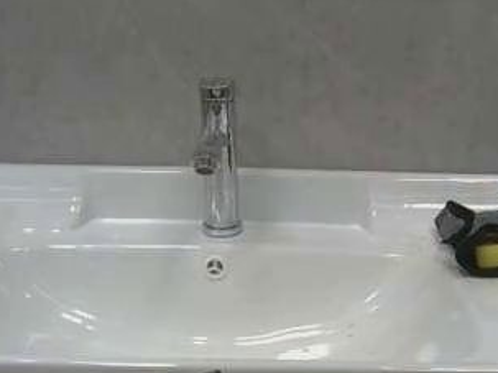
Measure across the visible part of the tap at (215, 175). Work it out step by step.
True size ≈ 19.4 cm
Edge pixels: (211, 78), (219, 237)
Size in the image = sqrt((219 - 211)^2 + (237 - 78)^2) = 159 px
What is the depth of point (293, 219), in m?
0.848
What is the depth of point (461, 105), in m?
0.843
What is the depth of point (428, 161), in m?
0.864
